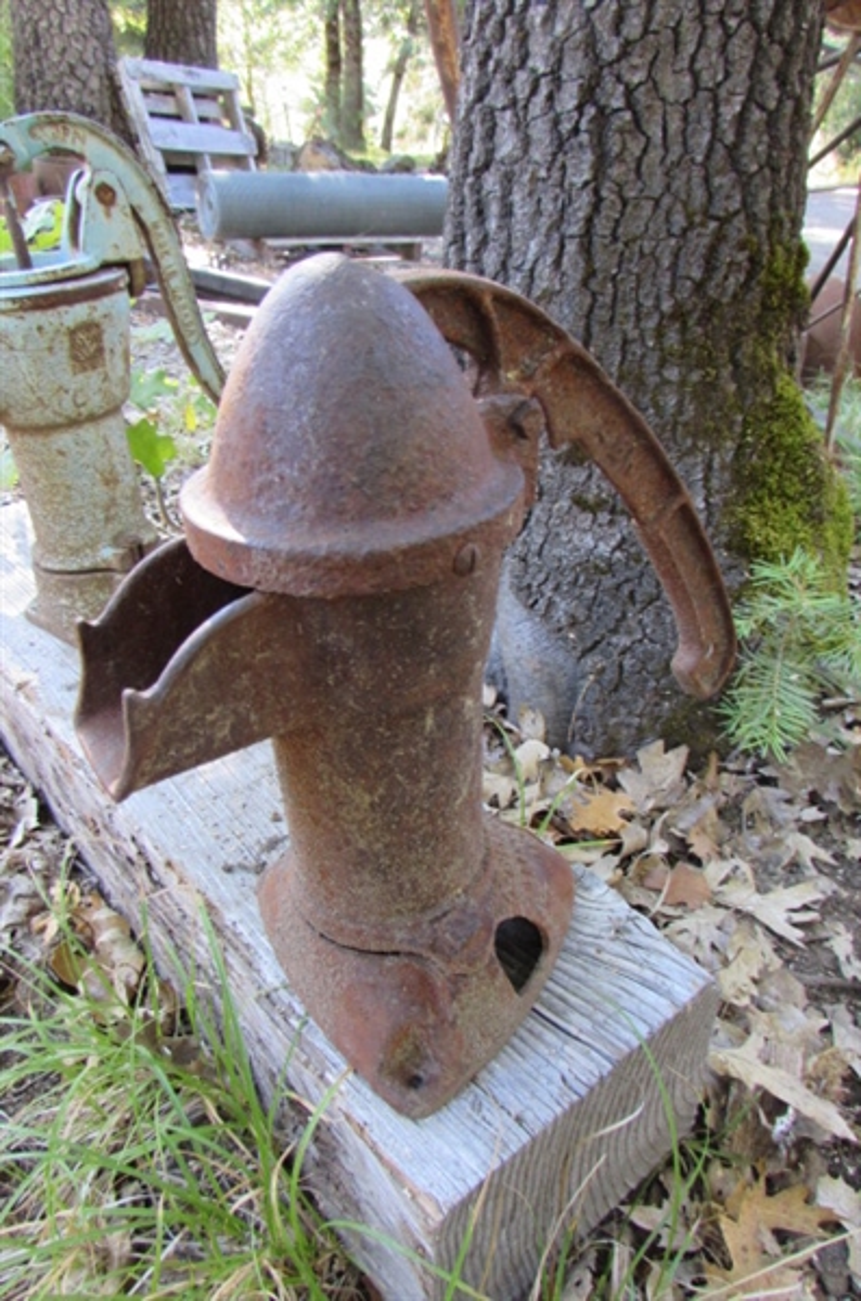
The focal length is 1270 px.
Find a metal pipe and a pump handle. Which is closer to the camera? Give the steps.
Metal pipe: at (319, 204), depth ≈ 356.8 cm
Pump handle: at (606, 441), depth ≈ 63.9 cm
Depths: 63.9 < 356.8
Closer: pump handle
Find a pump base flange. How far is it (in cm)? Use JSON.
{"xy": [428, 979], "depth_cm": 63.8}
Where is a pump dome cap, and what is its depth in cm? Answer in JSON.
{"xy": [345, 445], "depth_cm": 49.8}
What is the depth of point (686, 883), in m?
0.95
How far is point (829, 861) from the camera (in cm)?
100.1
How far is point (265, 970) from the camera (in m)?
0.72
